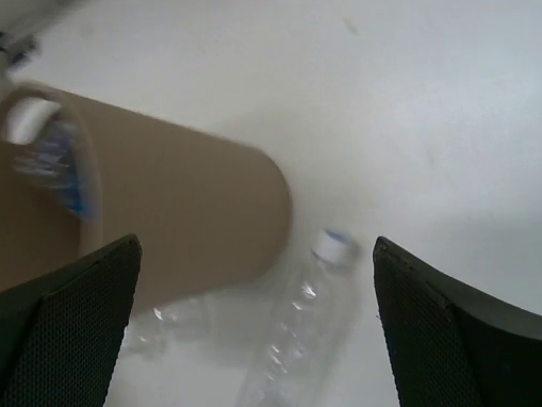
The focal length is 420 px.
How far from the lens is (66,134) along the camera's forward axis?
0.34 metres

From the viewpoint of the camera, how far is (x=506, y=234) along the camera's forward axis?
0.34 meters

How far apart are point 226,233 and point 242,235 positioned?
25 millimetres

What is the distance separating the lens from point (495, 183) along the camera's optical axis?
351mm

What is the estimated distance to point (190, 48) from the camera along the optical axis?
1.823ft

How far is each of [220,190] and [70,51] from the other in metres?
0.55

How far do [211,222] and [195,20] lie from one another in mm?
351

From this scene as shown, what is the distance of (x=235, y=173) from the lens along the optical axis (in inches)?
14.41

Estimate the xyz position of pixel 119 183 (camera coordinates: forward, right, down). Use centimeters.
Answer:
(25.1, -9.1, -1.2)

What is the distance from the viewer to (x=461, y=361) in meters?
0.08

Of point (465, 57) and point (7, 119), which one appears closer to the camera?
point (7, 119)

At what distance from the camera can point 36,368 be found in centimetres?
8.7

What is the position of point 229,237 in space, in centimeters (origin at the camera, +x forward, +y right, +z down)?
(34.3, -3.4, 2.7)

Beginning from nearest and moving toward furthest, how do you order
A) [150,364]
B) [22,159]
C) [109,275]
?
[109,275], [22,159], [150,364]

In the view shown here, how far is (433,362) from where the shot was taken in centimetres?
9.3

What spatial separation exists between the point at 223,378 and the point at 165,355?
0.335ft

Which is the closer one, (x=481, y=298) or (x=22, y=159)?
(x=481, y=298)

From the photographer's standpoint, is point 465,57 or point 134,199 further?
point 465,57

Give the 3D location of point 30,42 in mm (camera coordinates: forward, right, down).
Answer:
(801, -468, -313)

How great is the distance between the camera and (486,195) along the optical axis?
0.35 metres

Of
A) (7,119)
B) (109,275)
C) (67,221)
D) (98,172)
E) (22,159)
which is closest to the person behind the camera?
(109,275)

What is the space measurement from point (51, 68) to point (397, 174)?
667 mm

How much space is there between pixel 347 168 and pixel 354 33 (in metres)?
0.14
